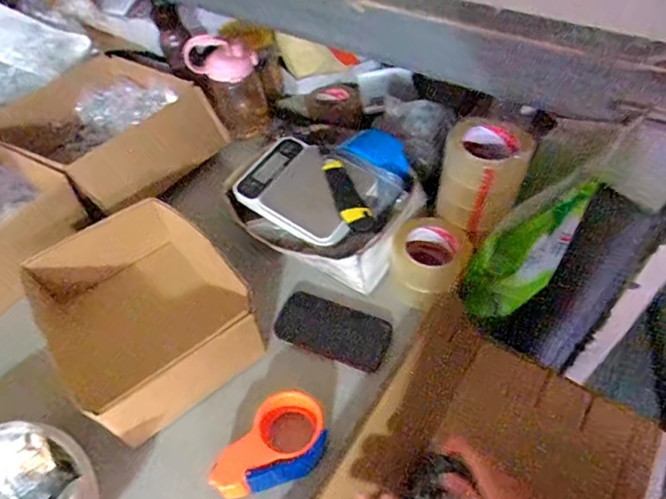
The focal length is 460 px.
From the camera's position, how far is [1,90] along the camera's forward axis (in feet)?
3.452

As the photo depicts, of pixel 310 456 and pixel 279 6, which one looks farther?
pixel 279 6

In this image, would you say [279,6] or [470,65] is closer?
[470,65]

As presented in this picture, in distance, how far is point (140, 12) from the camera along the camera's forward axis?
110.6 centimetres

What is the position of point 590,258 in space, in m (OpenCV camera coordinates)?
(0.381, 0.013, 0.677)

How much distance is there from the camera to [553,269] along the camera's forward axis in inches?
28.17

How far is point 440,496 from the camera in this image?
0.507m

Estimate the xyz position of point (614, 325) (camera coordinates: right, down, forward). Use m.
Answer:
(0.449, 0.121, 0.730)

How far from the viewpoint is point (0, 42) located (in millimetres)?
1003

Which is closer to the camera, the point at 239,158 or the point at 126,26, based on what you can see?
the point at 239,158

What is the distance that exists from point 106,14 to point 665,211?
127.2 cm

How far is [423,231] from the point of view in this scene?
69.8cm

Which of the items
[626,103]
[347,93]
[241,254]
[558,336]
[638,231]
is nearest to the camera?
[626,103]

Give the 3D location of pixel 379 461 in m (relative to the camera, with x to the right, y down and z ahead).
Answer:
(0.054, 0.244, 0.528)

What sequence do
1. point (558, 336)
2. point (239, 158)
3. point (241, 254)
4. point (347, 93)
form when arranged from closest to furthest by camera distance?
point (241, 254) → point (558, 336) → point (239, 158) → point (347, 93)

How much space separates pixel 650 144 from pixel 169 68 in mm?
913

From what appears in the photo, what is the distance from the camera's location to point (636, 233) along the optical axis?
0.610m

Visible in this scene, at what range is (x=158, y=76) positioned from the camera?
100.6 cm

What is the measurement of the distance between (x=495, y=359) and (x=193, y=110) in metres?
0.741

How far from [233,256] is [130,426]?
0.278 m

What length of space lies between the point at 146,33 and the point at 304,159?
538mm

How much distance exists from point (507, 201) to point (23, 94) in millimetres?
1075

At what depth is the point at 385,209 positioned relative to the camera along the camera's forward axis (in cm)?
70.3
